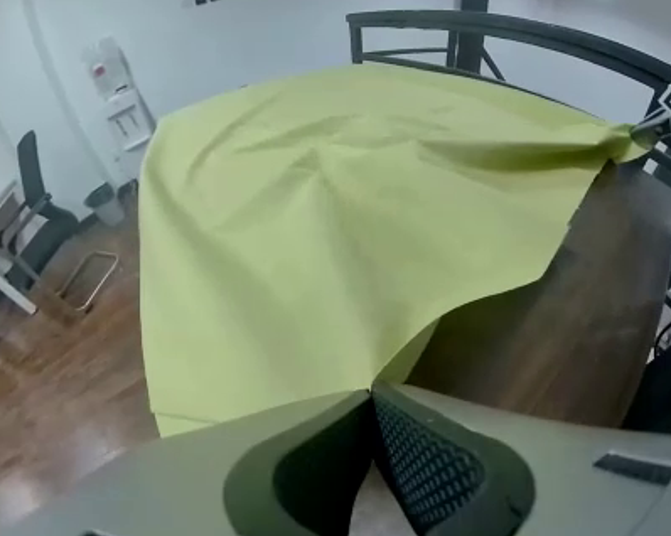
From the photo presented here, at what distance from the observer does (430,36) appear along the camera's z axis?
2.153 metres

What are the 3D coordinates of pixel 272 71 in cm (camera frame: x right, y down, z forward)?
(-63.9, -178.8, 198.8)

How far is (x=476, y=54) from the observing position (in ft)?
4.465

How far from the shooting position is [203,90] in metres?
1.854

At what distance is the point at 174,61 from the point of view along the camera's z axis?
5.193 feet

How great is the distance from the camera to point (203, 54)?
1654 millimetres

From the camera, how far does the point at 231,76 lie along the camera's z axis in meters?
1.879

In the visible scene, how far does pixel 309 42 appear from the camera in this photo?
1.918 m

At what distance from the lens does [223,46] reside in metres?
1.678

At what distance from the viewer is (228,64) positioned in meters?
1.800
